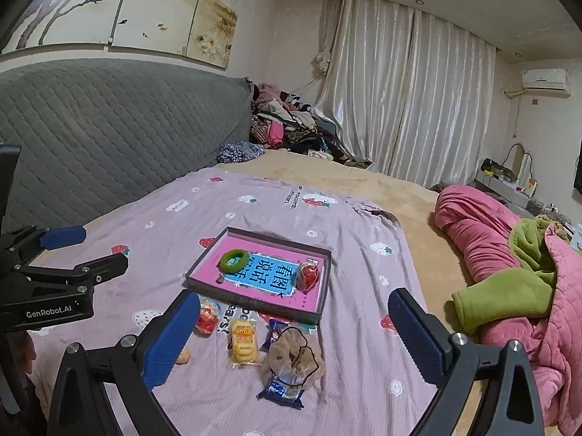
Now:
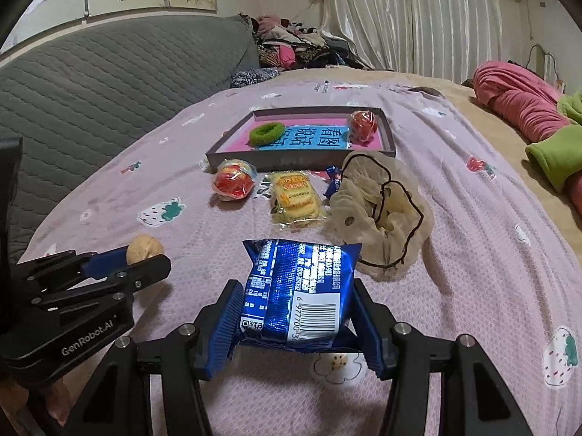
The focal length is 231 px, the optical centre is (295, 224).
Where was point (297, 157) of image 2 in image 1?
[252, 300]
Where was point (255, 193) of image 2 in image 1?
[219, 326]
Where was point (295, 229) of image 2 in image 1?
[240, 366]
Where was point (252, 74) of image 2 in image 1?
[239, 152]
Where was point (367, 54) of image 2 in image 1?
[351, 141]
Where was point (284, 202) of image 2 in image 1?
[236, 351]
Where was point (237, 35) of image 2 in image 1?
[236, 104]
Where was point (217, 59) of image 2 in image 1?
[211, 128]
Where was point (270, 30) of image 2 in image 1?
[268, 102]
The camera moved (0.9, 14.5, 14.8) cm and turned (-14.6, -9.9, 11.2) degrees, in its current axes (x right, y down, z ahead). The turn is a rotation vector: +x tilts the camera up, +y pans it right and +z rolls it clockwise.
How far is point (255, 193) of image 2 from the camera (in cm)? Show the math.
Match in image 1: (219, 326)
Lens distortion: too large to triangulate
Estimated depth: about 29.9 cm
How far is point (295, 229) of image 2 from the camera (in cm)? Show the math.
Match in image 1: (240, 366)
Lens distortion: too large to triangulate
Estimated depth: about 22.5 cm
